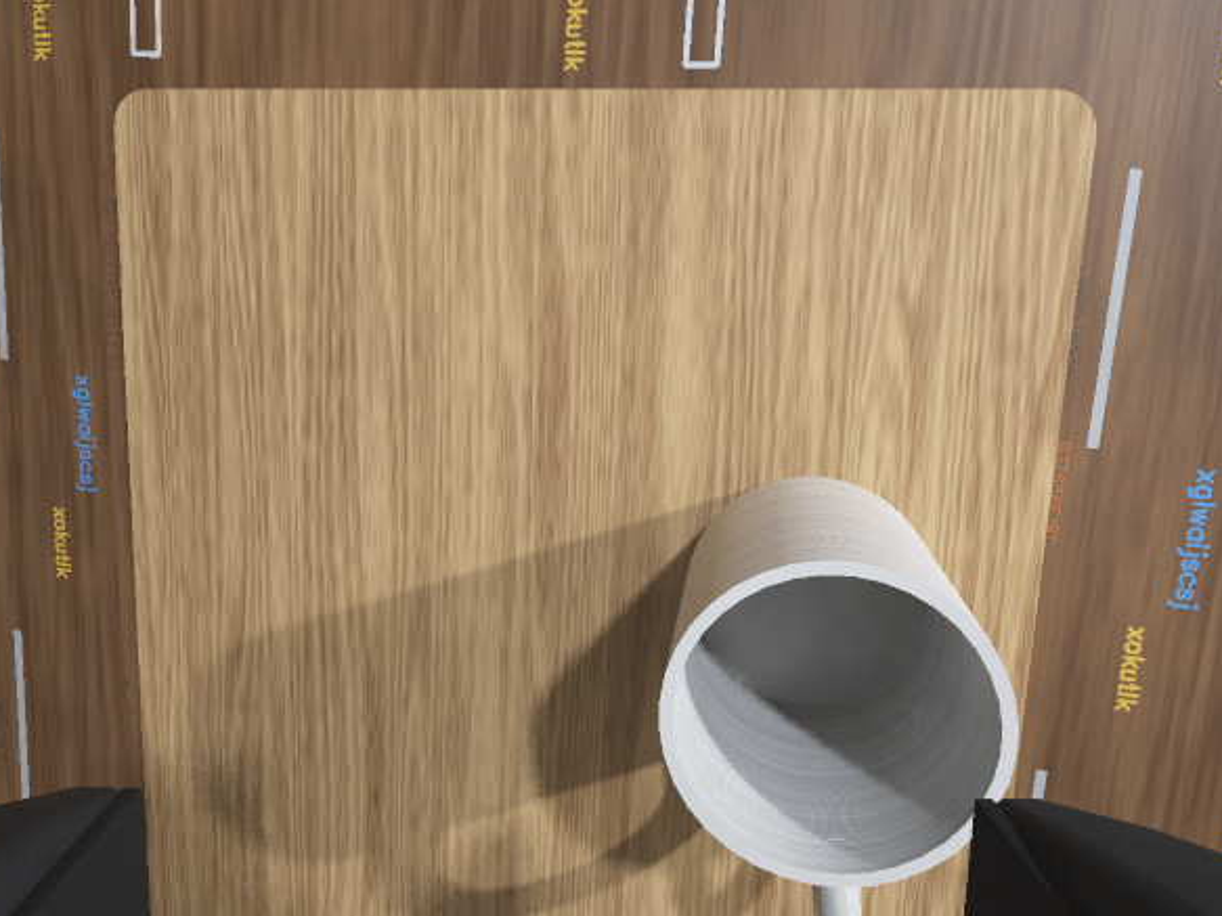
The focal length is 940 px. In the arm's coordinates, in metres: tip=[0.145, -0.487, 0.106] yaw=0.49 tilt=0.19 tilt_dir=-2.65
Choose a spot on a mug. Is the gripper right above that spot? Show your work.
Mug: at (831, 696)
Going straight down, the gripper lands at: (684, 488)
Error right in the image ≈ 0.045 m
Error up in the image ≈ -0.059 m
Image right, in the arm's axes = (cos(yaw), sin(yaw)) = (cos(0.49), sin(0.49)) = (0.882, 0.471)
Image up, in the arm's axes = (-sin(yaw), cos(yaw)) = (-0.471, 0.882)
Move = error right · image right + error up · image up = 0.045 · (0.882, 0.471) + (-0.059) · (-0.471, 0.882) = (0.067, -0.031) m
Target = tip + move = (0.145, -0.487) + (0.067, -0.031) = (0.212, -0.518) m
Distance to move = √(0.067² + (-0.031)²) = 0.074 m
Lined up (within 0.02 m)? 0.074 ≥ 0.02, so no
